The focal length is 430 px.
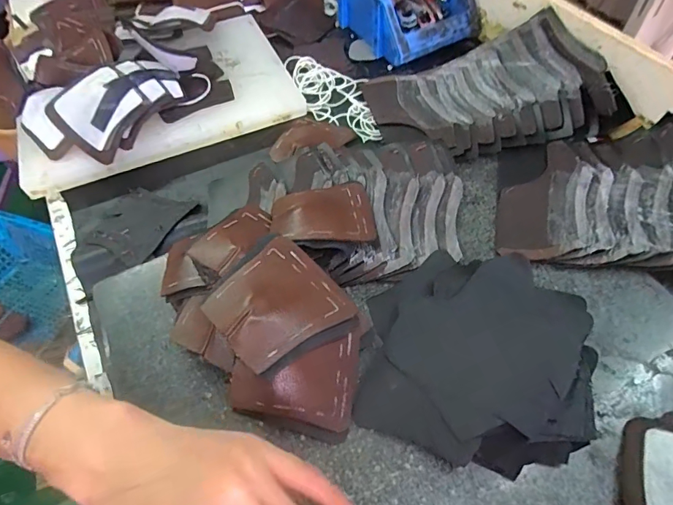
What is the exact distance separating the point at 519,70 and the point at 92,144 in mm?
456

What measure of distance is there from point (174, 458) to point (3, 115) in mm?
743

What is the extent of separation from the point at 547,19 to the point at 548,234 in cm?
25.7

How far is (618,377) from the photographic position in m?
0.293

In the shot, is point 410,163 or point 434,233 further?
point 410,163

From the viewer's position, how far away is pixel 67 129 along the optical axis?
1.396 ft

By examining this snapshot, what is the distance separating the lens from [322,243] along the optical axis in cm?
32.6

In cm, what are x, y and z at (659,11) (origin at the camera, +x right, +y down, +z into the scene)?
(110.2, -82.2, 146.4)

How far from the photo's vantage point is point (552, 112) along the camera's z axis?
17.31 inches

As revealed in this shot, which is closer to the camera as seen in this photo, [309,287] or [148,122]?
[309,287]

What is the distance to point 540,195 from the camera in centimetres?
38.0

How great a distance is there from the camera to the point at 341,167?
408 millimetres

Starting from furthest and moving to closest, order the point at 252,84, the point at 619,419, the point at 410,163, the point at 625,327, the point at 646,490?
the point at 252,84 > the point at 410,163 > the point at 625,327 > the point at 619,419 > the point at 646,490

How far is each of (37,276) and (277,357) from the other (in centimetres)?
107.7

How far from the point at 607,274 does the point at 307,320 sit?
241 mm

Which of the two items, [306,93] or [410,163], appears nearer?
[410,163]

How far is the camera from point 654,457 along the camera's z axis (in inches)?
9.80

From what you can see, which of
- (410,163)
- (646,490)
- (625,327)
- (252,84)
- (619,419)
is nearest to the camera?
(646,490)

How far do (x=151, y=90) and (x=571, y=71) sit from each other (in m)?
0.430

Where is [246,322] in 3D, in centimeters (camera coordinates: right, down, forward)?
(-5.7, 4.4, 27.1)

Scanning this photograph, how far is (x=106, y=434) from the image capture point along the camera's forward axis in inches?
8.90

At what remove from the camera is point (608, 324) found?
317 millimetres

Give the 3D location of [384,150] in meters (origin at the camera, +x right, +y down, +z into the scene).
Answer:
(0.047, -0.100, 0.421)
